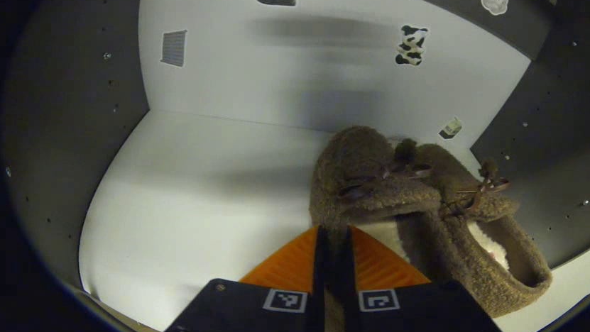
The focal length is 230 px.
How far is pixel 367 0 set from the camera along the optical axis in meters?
0.13

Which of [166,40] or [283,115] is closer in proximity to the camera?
[166,40]

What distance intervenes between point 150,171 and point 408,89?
29.5 cm

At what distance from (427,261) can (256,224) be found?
144 millimetres

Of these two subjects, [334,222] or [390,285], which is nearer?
[390,285]

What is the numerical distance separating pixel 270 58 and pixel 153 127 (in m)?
0.17

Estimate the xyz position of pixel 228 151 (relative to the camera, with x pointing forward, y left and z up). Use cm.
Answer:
(23.9, 7.3, 1.6)

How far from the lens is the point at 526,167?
0.18m

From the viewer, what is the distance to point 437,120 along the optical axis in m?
0.24

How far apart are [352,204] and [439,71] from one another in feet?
0.62

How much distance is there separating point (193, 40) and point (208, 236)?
8.25 inches

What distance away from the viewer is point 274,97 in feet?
0.78

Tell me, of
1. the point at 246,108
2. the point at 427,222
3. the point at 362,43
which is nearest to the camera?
the point at 427,222

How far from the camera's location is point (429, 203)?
12.1 cm

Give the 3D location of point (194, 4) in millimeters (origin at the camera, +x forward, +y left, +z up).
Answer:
(144, 105, 159)

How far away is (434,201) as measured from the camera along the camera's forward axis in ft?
0.40

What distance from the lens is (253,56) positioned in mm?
194

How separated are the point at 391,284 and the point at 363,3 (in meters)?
0.22

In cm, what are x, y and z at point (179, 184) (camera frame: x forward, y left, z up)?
(20.7, 11.6, -2.4)

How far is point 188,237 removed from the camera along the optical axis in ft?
0.59

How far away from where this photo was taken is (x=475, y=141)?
0.894ft

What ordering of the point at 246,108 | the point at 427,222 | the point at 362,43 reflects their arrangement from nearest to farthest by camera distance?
1. the point at 427,222
2. the point at 362,43
3. the point at 246,108

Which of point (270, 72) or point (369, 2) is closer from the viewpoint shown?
point (369, 2)
